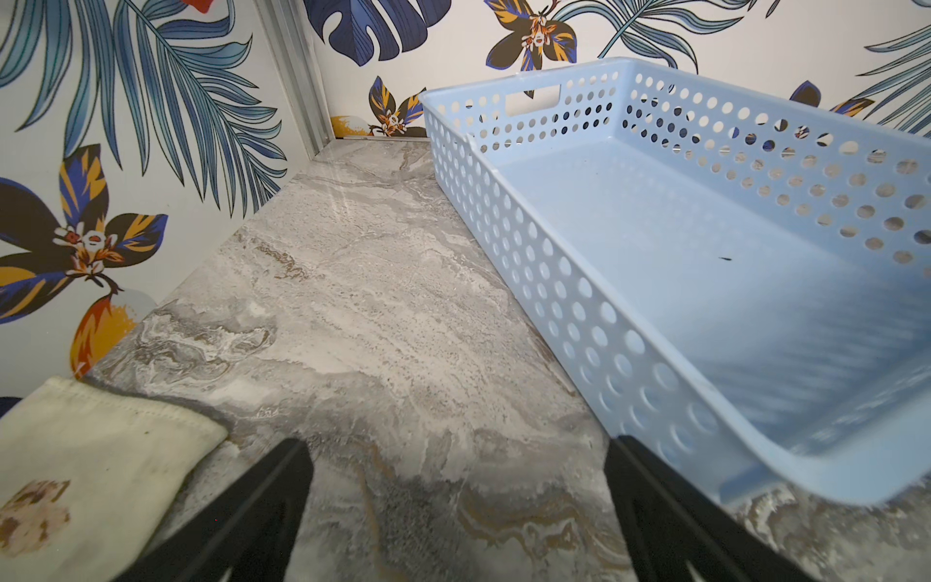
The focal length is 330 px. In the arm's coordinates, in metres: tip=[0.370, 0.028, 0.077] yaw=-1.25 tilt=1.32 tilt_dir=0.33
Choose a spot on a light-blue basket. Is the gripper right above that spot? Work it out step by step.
Light-blue basket: at (699, 223)
Where the gripper would land: (462, 527)
Offset right in the picture ~ 0.210 m
Offset up in the picture ~ 0.203 m
Picture right, in the arm's axes = (cos(yaw), sin(yaw)) = (cos(-1.25), sin(-1.25)) = (0.315, -0.949)
Picture up, in the arm's axes = (-sin(yaw), cos(yaw)) = (0.949, 0.315)
Move = offset right * picture right + offset up * picture up = 0.210 * (0.315, -0.949) + 0.203 * (0.949, 0.315) = (0.259, -0.135) m
New position = tip + move = (0.370, 0.028) + (0.259, -0.135) = (0.629, -0.107) m
Length of the move = sqrt(0.259**2 + (-0.135)**2) = 0.292 m
Lined up (within 0.02 m)? 0.292 >= 0.02, so no
